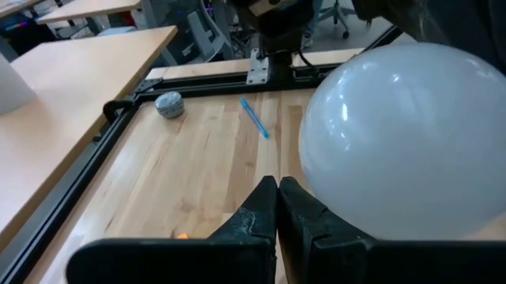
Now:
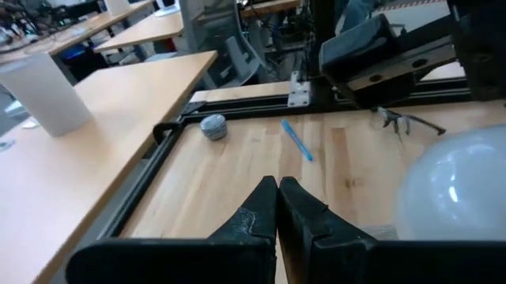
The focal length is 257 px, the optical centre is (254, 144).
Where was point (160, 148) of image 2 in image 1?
[112, 127]
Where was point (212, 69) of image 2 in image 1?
[171, 45]
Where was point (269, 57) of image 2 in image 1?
[235, 35]
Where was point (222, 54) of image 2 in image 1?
[183, 30]
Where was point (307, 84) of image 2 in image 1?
[266, 61]
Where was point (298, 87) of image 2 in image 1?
[258, 64]
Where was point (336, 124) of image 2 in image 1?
[293, 101]
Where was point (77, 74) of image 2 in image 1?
[17, 48]
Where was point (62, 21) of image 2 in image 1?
out of view
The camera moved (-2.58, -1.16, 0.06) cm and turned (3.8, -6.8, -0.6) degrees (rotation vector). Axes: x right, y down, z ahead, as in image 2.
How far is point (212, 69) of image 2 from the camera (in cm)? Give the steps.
Match in image 1: (171, 45)
Lens distortion: small
Corrected for the turn = (171, 45) rotated by (-3.8, 6.8, 0.6) degrees = (206, 66)
Parallax in x = 206 - 212 = -6 px, too small to triangulate
Estimated depth ≈ 146.9 cm
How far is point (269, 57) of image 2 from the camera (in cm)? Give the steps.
Match in image 1: (235, 35)
Lens distortion: small
Corrected for the turn = (235, 35) rotated by (-3.8, 6.8, 0.6) degrees = (267, 55)
Parallax in x = 267 - 269 = -2 px, too small to triangulate
Estimated depth ≈ 276.2 cm
